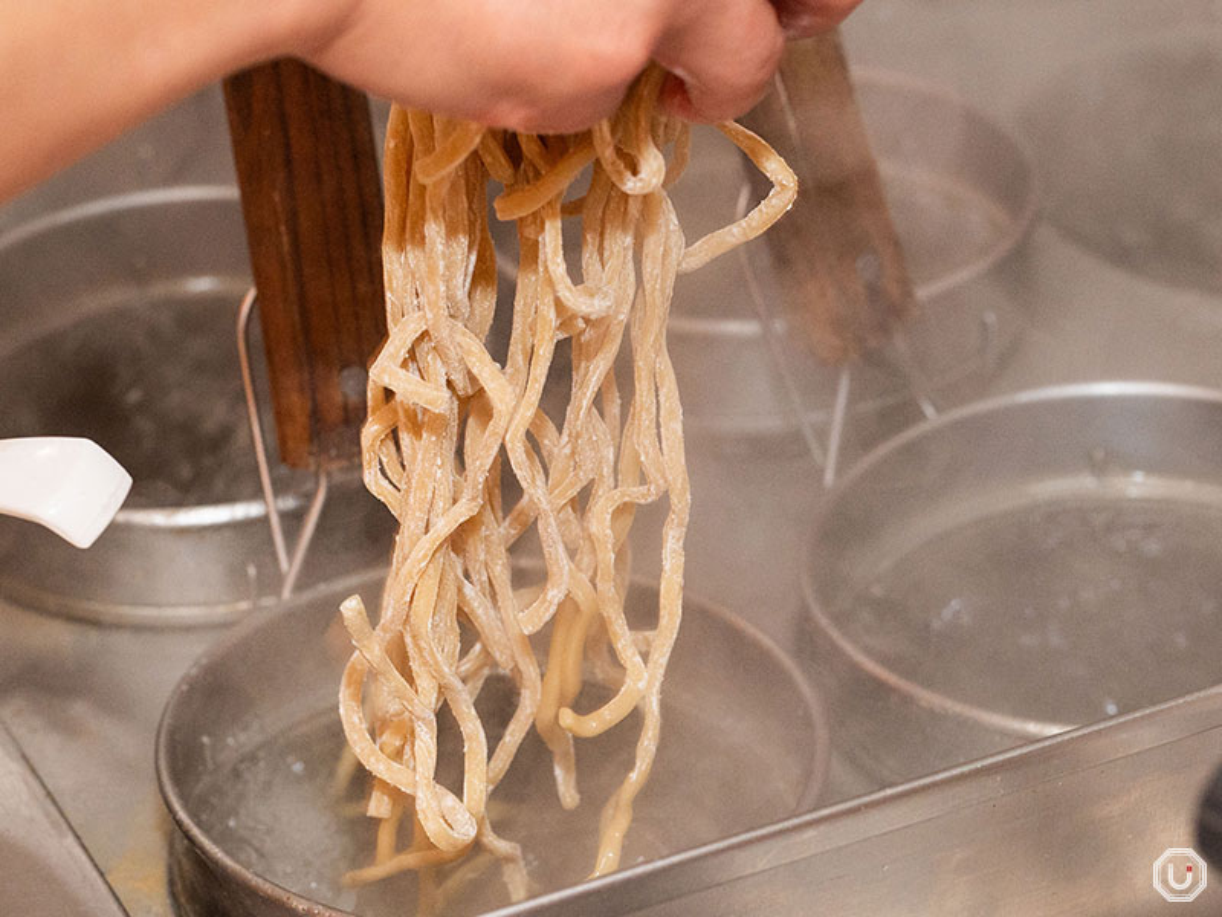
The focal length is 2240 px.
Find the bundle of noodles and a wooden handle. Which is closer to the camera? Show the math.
Bundle of noodles: at (553, 466), depth: about 51.0 cm
Wooden handle: at (310, 249), depth: about 59.5 cm
Depths: 51.0 < 59.5
Answer: bundle of noodles
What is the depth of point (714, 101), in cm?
46.0
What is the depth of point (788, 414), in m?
0.67
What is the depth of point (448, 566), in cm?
51.0
